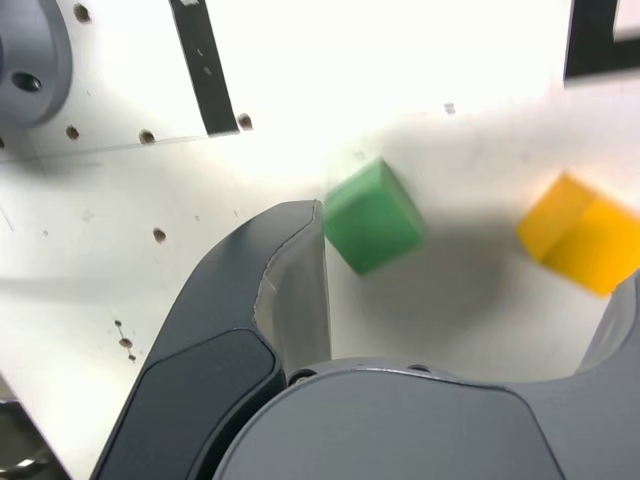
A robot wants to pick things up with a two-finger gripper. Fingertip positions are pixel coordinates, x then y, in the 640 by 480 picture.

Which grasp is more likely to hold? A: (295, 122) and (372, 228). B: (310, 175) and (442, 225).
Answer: B

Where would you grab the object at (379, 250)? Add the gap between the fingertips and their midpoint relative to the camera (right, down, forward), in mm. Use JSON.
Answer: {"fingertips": [[340, 148], [407, 258]], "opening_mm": 76, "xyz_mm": [33, -19, 221]}

